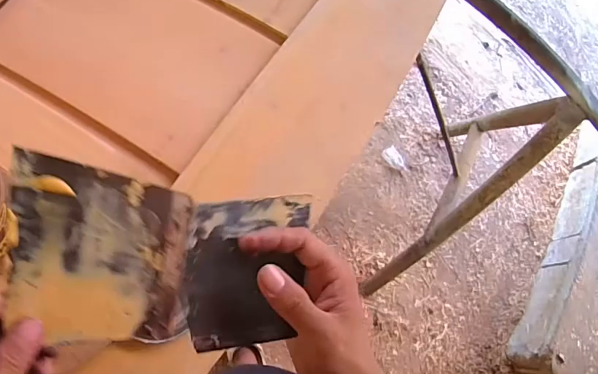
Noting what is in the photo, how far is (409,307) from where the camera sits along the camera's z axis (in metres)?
1.43

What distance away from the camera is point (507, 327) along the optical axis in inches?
59.71

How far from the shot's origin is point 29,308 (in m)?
0.20

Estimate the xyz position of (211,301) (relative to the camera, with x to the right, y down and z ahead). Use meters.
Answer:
(-0.056, 0.074, 0.281)

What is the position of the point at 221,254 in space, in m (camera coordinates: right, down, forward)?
(-0.051, 0.044, 0.286)

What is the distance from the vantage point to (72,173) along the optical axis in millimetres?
209

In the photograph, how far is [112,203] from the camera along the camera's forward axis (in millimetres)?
220

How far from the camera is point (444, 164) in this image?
1.65 m

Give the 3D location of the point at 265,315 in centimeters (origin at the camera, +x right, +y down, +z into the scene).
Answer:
(-2.1, 8.6, 29.5)

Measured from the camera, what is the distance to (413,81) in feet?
5.58

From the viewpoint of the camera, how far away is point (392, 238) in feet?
4.85

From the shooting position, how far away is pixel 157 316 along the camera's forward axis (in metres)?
0.24
